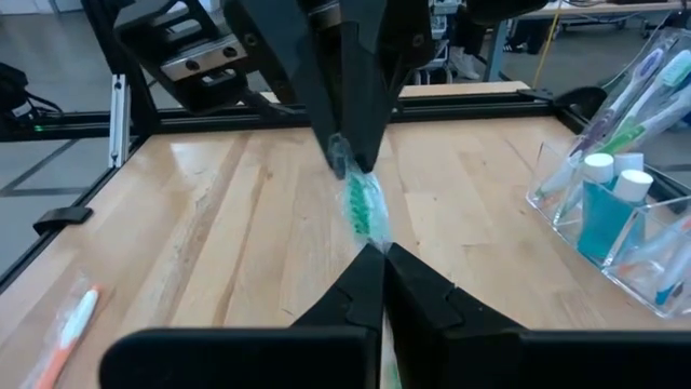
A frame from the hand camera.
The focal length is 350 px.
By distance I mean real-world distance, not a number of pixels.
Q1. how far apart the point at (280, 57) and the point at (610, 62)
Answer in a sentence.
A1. In the real scene, the point at (280, 57) and the point at (610, 62) are separated by 398.8 centimeters, point to point.

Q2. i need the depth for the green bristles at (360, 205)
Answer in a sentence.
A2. The estimated depth of the green bristles at (360, 205) from the camera is 11.0 centimeters.

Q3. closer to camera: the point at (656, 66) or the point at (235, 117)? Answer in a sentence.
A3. Of the two, the point at (656, 66) and the point at (235, 117), the one nearest the camera is the point at (656, 66).

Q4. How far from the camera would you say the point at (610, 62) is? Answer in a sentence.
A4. The picture puts the point at (610, 62) at a depth of 310.2 centimeters.

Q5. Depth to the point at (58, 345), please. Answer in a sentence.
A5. Measured from the camera, the point at (58, 345) is 29.3 centimeters away.

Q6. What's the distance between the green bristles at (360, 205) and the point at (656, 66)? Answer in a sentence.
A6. Taking depth into account, the green bristles at (360, 205) and the point at (656, 66) are 37.6 centimeters apart.

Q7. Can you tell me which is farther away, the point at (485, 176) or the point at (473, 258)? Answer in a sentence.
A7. Of the point at (485, 176) and the point at (473, 258), the one with the larger depth is the point at (485, 176).

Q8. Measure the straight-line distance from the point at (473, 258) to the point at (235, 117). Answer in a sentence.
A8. The point at (473, 258) and the point at (235, 117) are 47.0 centimeters apart.

